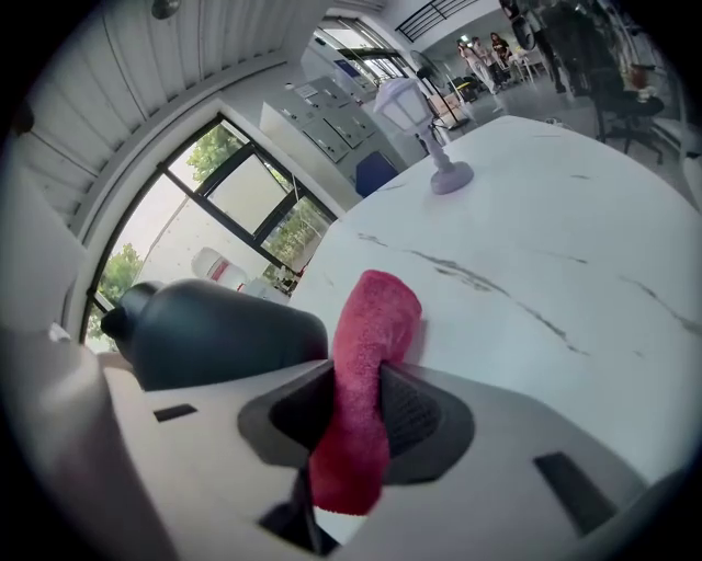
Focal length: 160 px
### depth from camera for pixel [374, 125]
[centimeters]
148.4

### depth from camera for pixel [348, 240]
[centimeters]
41.3

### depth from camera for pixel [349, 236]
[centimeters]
42.5

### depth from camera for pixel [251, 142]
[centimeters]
141.8

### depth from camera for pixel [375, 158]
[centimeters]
117.5

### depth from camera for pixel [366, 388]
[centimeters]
8.6

